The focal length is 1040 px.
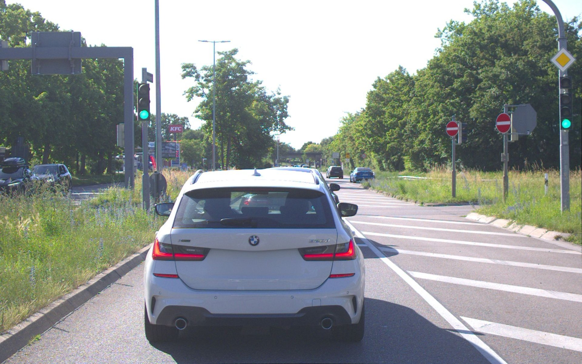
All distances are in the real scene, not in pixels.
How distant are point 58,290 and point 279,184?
3.64m

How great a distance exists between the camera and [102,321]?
32.7 feet

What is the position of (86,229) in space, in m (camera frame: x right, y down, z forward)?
(-3.38, 0.85, 17.36)

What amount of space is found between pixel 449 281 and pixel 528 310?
102 inches

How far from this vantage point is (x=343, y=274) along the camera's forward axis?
7.75 meters

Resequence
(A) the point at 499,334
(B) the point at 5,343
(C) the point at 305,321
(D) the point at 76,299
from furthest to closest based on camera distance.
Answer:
(D) the point at 76,299 → (A) the point at 499,334 → (B) the point at 5,343 → (C) the point at 305,321

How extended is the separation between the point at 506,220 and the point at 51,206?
12533 millimetres

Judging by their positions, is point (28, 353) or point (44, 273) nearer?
point (28, 353)

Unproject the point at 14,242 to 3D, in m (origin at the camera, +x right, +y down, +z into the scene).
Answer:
(-3.53, 0.82, 13.35)

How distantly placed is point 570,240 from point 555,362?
526 inches

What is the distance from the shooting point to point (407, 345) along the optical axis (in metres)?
8.84

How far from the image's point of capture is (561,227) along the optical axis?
2200 cm

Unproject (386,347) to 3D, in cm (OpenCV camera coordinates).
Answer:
(81, 141, 872)

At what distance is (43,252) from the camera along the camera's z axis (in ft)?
43.7

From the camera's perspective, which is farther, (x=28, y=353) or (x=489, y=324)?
(x=489, y=324)

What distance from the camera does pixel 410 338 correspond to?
29.8 feet

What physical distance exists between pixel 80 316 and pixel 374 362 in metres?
3.55

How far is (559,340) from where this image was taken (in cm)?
908

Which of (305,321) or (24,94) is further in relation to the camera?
(24,94)

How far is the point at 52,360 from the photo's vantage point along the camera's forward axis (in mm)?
8041

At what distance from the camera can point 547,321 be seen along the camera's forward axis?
33.4 ft

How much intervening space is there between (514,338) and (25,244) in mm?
6924

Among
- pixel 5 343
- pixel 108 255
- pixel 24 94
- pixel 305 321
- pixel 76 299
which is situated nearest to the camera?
pixel 305 321
